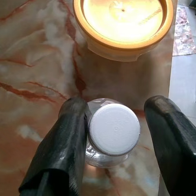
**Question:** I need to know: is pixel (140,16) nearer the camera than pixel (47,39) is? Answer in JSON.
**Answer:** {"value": true}

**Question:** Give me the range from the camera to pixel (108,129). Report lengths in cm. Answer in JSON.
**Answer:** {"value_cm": 8.7}

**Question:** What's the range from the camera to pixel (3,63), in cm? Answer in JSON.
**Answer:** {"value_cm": 24.4}

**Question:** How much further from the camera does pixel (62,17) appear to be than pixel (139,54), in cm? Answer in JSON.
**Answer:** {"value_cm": 6.7}

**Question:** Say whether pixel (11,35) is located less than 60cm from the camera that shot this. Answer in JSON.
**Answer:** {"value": true}

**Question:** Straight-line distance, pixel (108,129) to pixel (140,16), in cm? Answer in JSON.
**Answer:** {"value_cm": 18.2}

